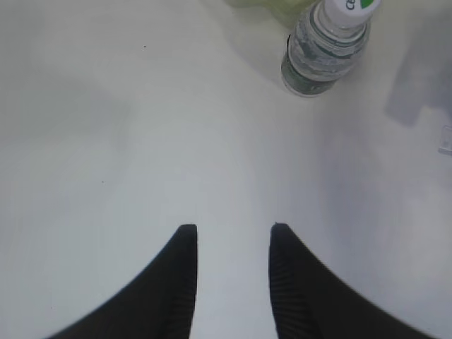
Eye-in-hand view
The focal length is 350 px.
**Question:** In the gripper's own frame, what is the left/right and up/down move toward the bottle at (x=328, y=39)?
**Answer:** 6.9 centimetres to the right / 6.6 centimetres up

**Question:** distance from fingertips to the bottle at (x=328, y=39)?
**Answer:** approx. 18.8 centimetres

